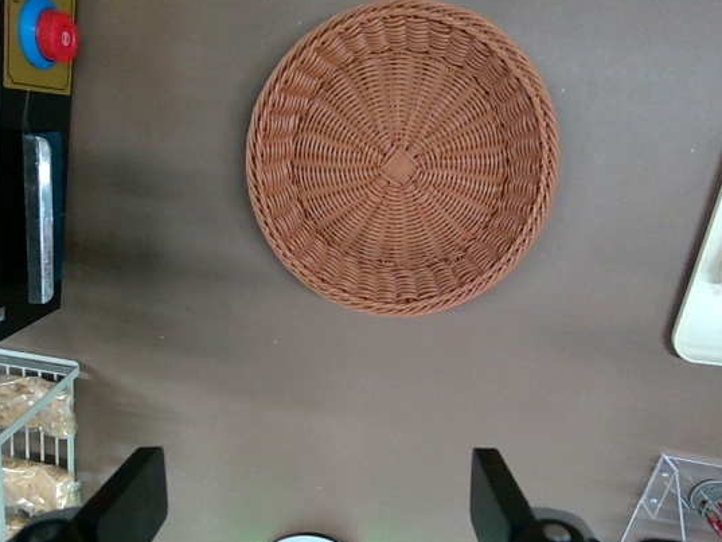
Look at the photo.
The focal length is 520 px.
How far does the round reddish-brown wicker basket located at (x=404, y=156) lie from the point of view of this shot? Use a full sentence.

The z-distance from the camera to the round reddish-brown wicker basket located at (x=404, y=156) is 53.2 cm.

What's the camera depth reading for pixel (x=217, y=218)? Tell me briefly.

The photo places pixel (x=217, y=218) at a depth of 57.2 cm.

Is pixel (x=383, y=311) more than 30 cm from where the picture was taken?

yes

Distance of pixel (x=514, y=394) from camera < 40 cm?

no

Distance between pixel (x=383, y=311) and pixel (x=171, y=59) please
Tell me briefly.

From pixel (x=383, y=311) to pixel (x=171, y=59) it is 33.0 cm.

